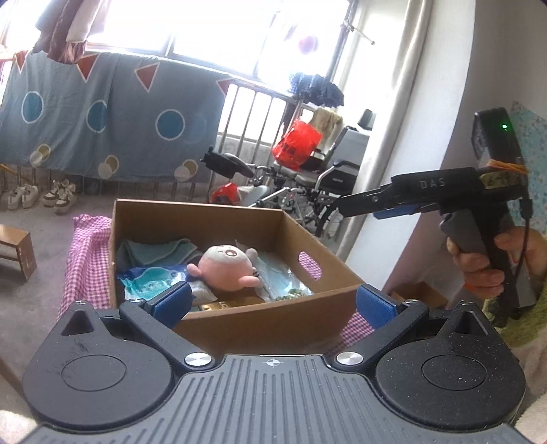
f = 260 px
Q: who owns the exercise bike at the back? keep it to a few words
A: can't tell from the photo
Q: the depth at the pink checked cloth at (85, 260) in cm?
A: ~34.7 cm.
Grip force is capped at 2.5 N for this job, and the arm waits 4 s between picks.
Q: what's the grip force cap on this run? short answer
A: 2.5 N
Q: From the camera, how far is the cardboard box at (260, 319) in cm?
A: ~28.4 cm.
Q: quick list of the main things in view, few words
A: open box, plush toy, cloths, exercise bike, shoes, handheld black device
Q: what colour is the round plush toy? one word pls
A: Pink
